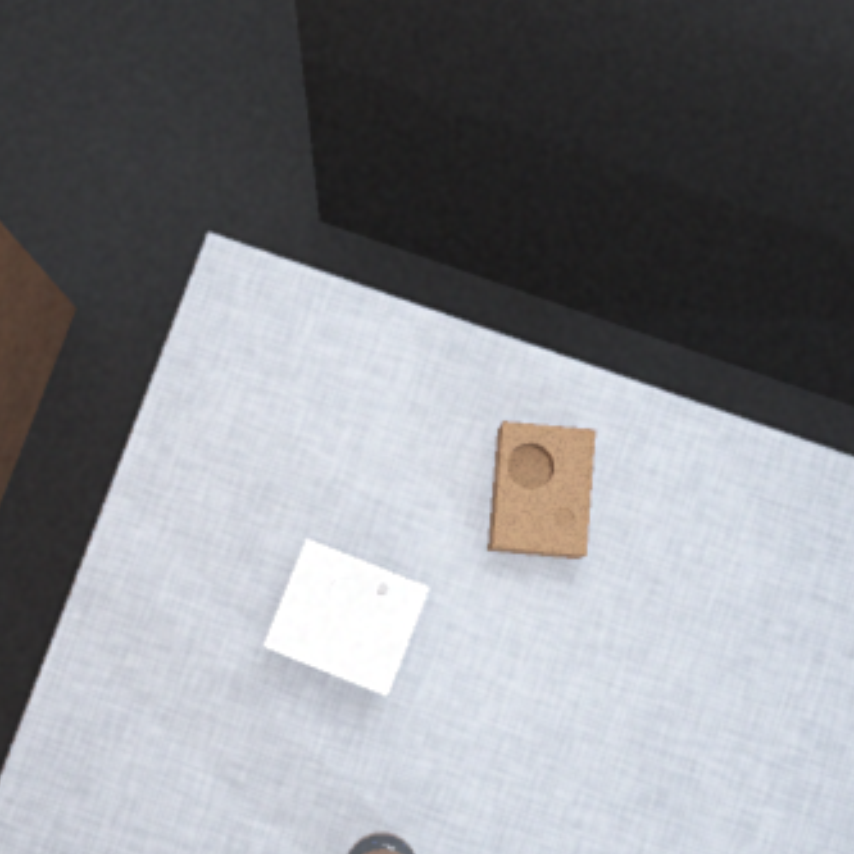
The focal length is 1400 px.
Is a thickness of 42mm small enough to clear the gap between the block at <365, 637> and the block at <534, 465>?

Yes.

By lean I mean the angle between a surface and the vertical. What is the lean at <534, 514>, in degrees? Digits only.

90

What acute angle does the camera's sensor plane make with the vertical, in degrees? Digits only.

81

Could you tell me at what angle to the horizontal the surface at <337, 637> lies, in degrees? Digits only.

0

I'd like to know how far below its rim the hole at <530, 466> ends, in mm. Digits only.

20

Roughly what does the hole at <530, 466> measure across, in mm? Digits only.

38

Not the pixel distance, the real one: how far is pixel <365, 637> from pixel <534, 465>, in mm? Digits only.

201

